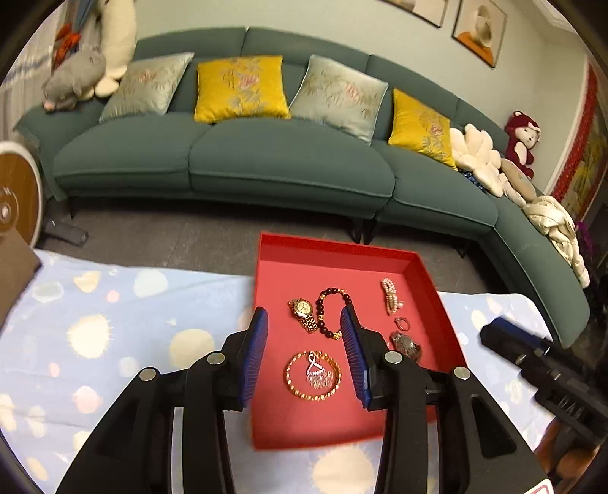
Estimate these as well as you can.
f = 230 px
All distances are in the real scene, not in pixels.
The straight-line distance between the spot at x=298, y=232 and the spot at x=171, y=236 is 53 cm.
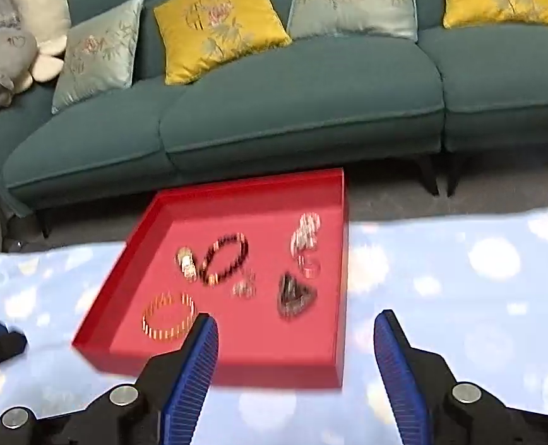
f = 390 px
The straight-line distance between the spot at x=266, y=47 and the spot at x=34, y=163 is 84 cm.
